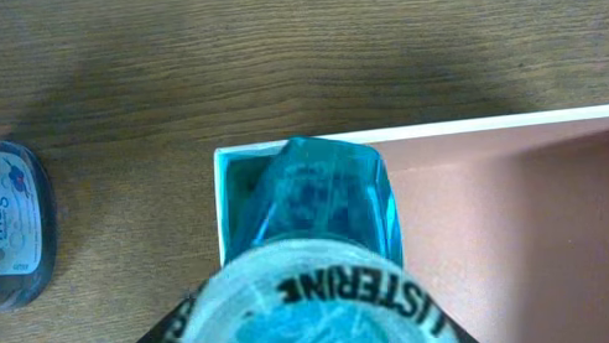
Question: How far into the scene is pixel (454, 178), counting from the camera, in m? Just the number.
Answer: 0.221

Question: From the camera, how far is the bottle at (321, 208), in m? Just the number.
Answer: 0.076

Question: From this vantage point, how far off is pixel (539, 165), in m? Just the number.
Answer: 0.221

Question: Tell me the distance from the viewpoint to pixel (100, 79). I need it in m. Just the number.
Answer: 0.227

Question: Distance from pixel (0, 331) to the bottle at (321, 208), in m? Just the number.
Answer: 0.217

